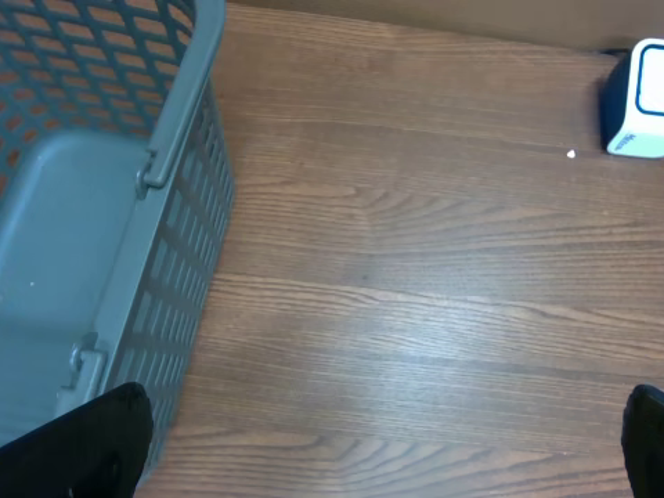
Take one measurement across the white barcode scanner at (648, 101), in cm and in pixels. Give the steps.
Real size ≈ 14.3 cm
Opposite edges: (643, 157), (655, 39)
Size in pixels = √((655 - 643)² + (157 - 39)²) = 119 px
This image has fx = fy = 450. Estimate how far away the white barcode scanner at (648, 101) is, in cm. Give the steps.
Distance from the camera = focal length × real size / size in pixels = 450 × 14.3 / 119 = 54.1 cm
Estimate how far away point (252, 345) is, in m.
0.49
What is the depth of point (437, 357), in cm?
50.5
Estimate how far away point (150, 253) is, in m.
0.25
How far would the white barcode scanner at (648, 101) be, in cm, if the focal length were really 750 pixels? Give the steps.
Distance from the camera = focal length × real size / size in pixels = 750 × 14.3 / 119 = 90.1 cm
